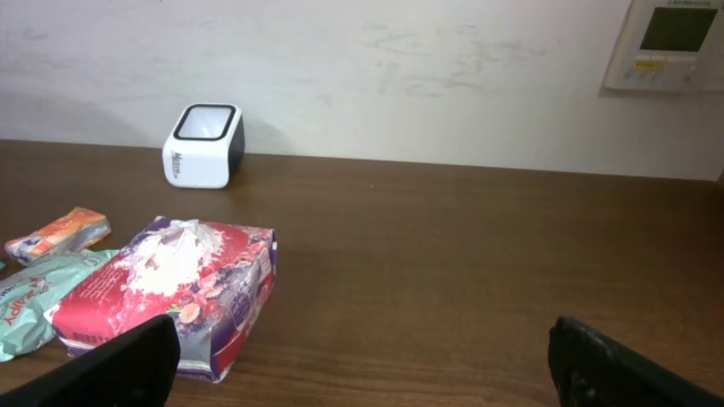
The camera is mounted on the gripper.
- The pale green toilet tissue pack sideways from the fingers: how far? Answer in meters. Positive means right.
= -0.258
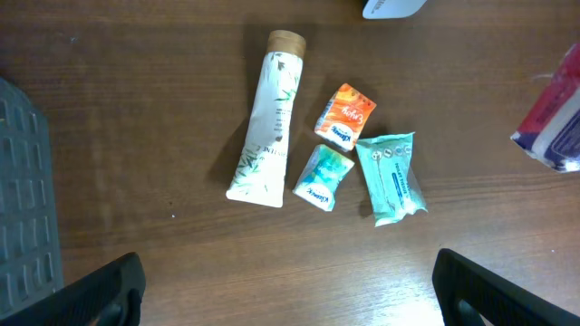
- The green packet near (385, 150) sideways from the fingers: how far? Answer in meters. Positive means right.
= 0.124
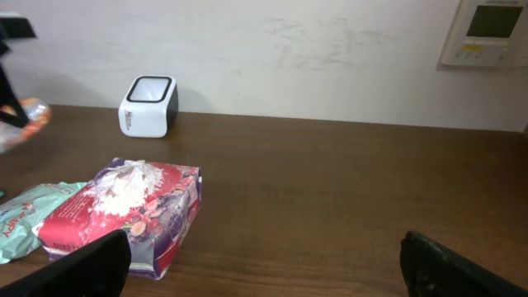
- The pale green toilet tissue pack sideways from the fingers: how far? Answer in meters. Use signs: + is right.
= -0.258
